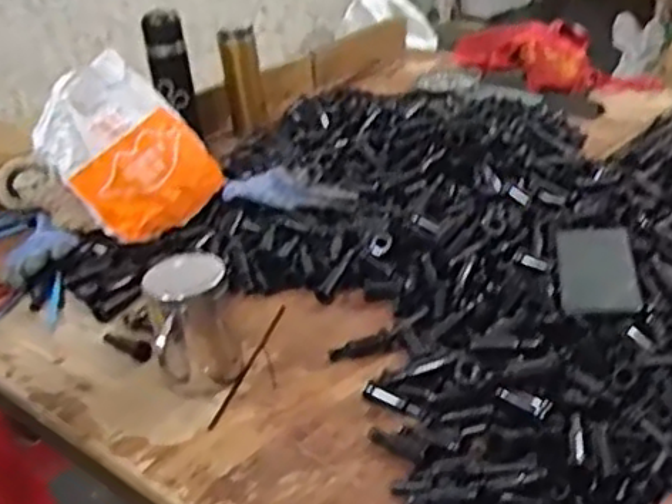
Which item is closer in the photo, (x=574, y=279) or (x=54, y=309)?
(x=574, y=279)

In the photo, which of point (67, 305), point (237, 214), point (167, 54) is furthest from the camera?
point (167, 54)

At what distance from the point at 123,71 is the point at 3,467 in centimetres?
56.3

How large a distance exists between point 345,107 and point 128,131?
435 millimetres

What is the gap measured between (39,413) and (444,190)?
530mm

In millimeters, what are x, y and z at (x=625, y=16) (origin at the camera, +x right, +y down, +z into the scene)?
(962, -782, 2699)

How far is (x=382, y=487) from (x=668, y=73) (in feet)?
7.046

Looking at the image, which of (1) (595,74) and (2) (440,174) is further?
(1) (595,74)

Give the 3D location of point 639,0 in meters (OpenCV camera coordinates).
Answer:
(0.994, -0.822, 2.656)

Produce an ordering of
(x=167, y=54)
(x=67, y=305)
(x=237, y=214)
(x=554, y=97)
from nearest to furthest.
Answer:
1. (x=67, y=305)
2. (x=237, y=214)
3. (x=167, y=54)
4. (x=554, y=97)

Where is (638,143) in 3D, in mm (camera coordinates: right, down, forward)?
(437, -157, 1168)

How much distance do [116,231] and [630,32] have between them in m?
2.209

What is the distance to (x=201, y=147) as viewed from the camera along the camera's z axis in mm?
1144

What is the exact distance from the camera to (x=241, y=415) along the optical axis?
0.785 m

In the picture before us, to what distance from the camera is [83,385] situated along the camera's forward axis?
836mm

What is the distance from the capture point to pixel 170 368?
0.807 m

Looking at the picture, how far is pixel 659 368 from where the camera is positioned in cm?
66.6

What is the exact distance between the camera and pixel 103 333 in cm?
92.1

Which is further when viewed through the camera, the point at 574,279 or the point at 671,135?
the point at 671,135

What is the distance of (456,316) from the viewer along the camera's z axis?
837mm

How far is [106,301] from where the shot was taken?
0.953 meters

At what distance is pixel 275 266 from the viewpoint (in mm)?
971

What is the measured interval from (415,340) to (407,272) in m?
0.110
